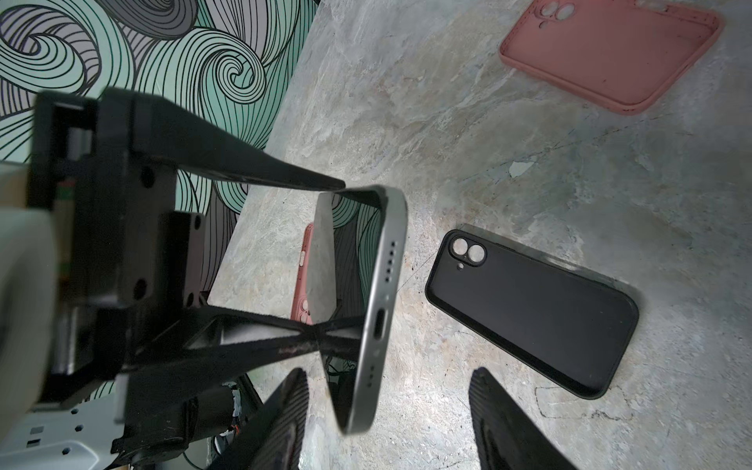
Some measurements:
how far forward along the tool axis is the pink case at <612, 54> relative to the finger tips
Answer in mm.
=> Approx. 197 mm.
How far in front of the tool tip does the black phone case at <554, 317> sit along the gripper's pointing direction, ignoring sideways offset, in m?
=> Approx. 0.092 m.
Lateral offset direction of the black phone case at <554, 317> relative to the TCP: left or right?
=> Right.
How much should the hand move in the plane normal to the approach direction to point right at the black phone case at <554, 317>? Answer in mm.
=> Right by 132 mm; down by 61 mm.
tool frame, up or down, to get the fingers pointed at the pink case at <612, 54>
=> Up.
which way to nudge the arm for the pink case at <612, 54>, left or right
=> Right.
